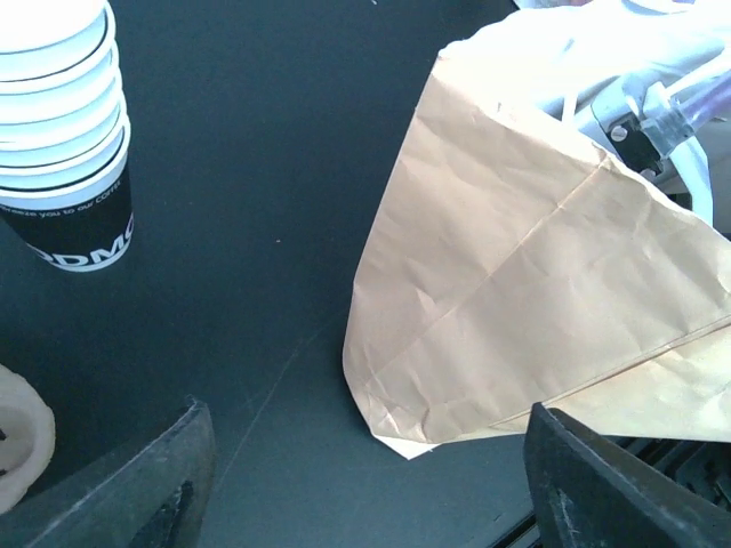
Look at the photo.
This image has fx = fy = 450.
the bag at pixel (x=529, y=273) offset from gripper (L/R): right 6cm
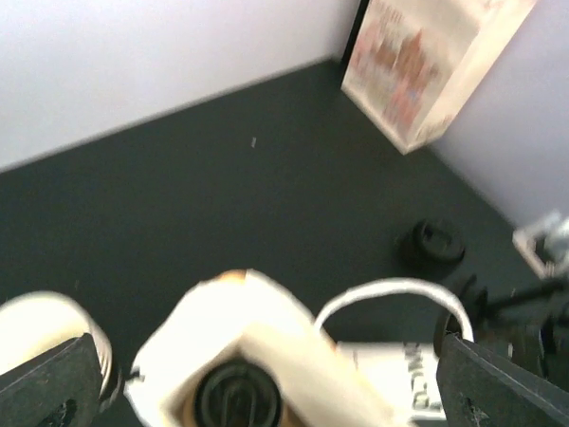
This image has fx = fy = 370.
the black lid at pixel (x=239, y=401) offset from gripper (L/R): left 3cm
